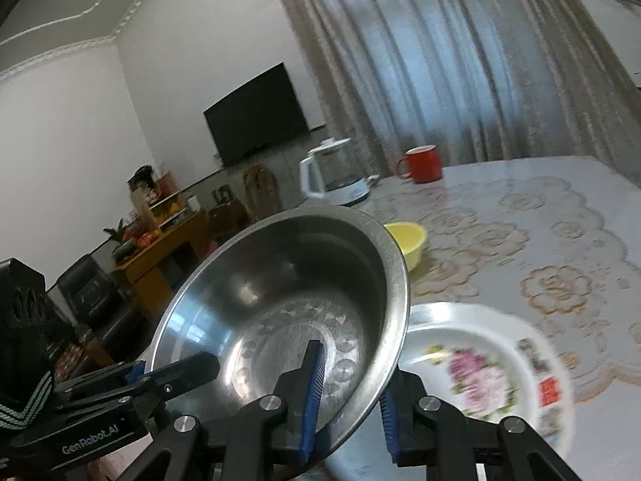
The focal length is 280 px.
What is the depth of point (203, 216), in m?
2.769
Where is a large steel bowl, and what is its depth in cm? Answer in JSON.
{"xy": [281, 302], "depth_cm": 20.4}
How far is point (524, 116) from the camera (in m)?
1.294
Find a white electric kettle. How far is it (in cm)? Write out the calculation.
Position in the image: (332, 177)
Endpoints: (300, 189), (362, 163)
Apparent size = sqrt((362 - 300)**2 + (189 - 163)**2) = 67 px
Real size ~ 17.9 cm
Depth = focal length * real size / apparent size = 280 * 17.9 / 67 = 74.8 cm
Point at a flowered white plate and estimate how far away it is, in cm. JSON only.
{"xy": [484, 375], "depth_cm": 19.2}
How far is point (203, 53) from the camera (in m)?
1.791
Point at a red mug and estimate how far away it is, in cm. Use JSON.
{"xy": [422, 163], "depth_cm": 68.4}
